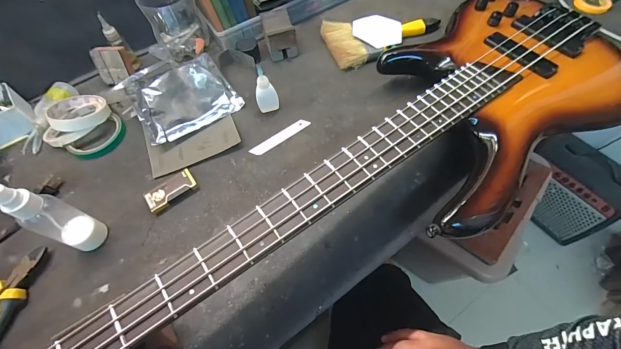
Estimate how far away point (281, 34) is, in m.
0.516
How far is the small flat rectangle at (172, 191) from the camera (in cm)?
41.6
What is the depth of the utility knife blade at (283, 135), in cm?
46.0
